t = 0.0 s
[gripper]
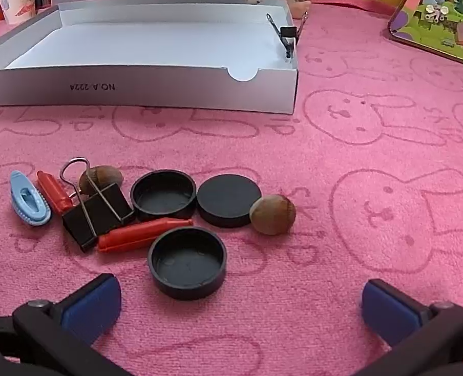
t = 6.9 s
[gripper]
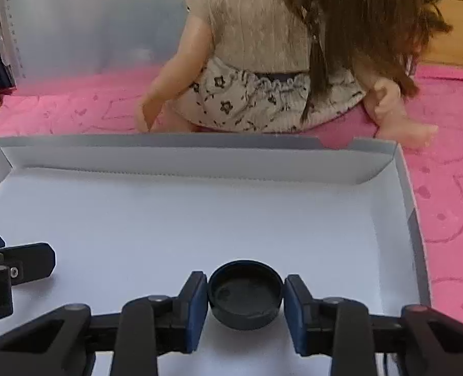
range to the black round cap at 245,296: 0.160 m
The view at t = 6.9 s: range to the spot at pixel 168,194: 0.241 m
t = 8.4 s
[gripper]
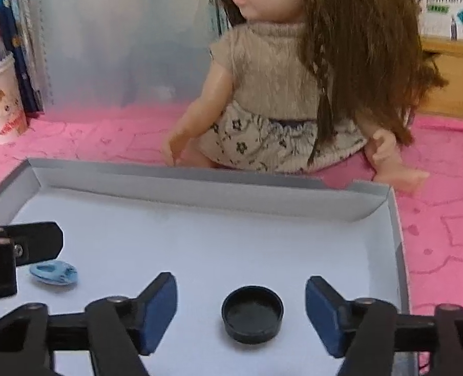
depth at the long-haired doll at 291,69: 0.284 m
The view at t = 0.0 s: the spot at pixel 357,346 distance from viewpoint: 0.138 m
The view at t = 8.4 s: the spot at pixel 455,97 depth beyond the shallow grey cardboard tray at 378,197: 0.101 m
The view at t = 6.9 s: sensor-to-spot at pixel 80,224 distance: 0.232 m
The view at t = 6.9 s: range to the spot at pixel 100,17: 0.349 m
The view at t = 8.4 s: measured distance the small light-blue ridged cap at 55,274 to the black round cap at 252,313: 0.130 m
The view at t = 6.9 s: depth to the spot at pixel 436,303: 0.169 m
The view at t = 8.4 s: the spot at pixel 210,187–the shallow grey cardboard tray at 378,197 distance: 0.117 m
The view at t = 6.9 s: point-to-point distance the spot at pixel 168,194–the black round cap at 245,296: 0.103 m
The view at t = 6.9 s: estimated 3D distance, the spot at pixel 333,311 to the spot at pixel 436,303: 0.110 m
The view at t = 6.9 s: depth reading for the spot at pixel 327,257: 0.194 m
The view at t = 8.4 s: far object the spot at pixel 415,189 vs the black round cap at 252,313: the spot at pixel 415,189
